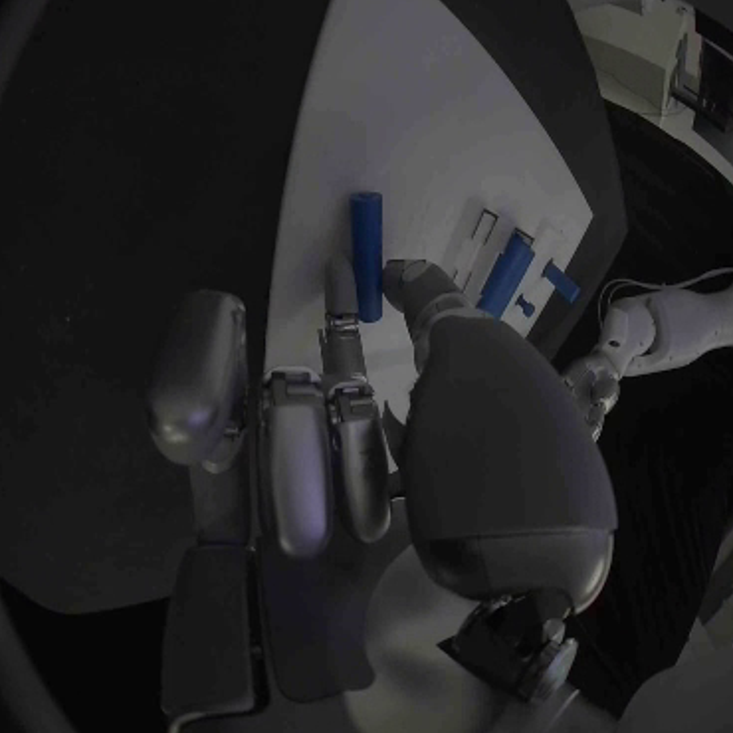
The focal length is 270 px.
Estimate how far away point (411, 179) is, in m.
0.126
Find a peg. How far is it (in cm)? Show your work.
Location: (367, 256)
Opposite edges: (365, 193), (365, 321)
Size in the image = 321 − 193 = 128 px
True size ≈ 5.7 cm
Depth = focal length × true size / size in the image = 270 × 5.7 / 128 = 12.0 cm
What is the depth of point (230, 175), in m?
0.084
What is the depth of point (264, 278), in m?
0.116
